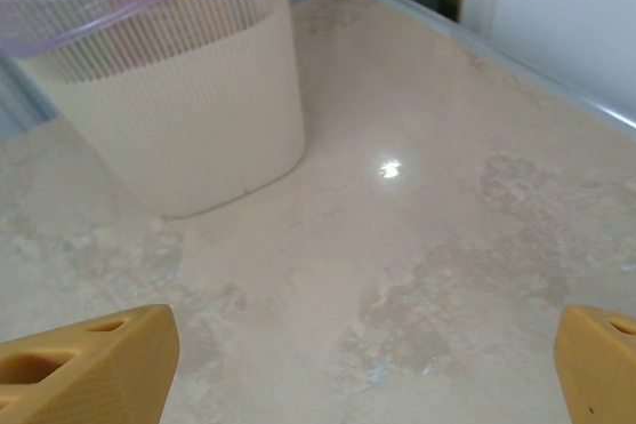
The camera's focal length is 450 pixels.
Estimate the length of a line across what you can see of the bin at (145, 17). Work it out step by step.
Actual size ≈ 20.4 cm
Edges: (29, 75), (291, 42)
Apparent size = √((291 − 29)² + (75 − 42)²) = 264 px
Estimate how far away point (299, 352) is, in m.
0.388
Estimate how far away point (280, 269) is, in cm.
44.1
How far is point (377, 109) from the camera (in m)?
0.585
